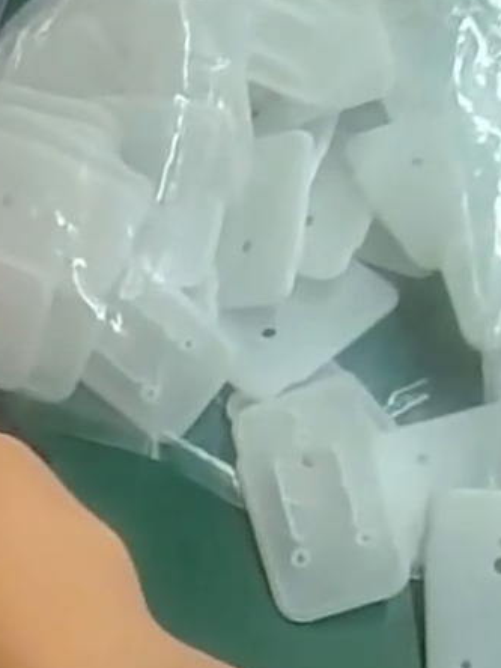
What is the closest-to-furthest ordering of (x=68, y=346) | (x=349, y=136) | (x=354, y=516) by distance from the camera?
1. (x=354, y=516)
2. (x=68, y=346)
3. (x=349, y=136)

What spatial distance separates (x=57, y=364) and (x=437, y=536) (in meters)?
0.134

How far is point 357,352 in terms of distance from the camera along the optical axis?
14.03 inches

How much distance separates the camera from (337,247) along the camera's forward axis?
1.206 ft

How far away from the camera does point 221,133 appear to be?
36.0 centimetres

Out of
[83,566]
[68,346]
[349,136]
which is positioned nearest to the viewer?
[83,566]

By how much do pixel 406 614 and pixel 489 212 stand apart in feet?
0.420

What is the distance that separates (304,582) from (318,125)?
0.528 ft

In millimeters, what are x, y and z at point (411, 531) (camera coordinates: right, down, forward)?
(50, 61, 323)

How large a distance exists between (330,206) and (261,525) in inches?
4.70

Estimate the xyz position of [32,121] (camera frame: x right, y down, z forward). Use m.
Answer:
(-0.076, -0.075, 0.366)

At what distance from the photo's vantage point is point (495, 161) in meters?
0.334

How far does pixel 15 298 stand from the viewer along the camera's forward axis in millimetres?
346

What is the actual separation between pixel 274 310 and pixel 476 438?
80 millimetres

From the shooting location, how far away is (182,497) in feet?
1.108

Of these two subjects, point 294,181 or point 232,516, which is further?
point 294,181

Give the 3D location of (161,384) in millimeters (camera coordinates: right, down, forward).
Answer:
(-29, 16, 346)

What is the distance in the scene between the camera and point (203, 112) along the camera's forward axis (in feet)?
1.173

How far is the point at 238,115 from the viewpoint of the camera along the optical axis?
1.184ft

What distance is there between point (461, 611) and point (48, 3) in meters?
0.256

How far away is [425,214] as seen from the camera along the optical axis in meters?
0.363

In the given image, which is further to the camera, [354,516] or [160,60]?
[160,60]

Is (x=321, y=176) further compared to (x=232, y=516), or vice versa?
(x=321, y=176)
